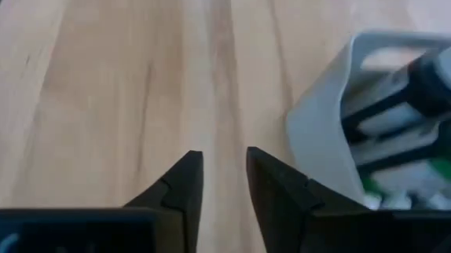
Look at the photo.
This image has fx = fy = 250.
Q: Relative to my fingertips, how far to the side is the bottle at [406, 99]?
1: left: 11.1 centimetres
2: right: 11.1 centimetres
A: 2
Q: How far forward, along the gripper's axis, is the bottle at [406, 99] from the tips of the jaws?
1: 2.6 centimetres
2: 4.7 centimetres
3: 1.4 centimetres
A: 2
Q: How far up or down in the gripper frame must the TCP shift to be aligned with the bottle at [406, 99]?
A: up: 1.1 centimetres
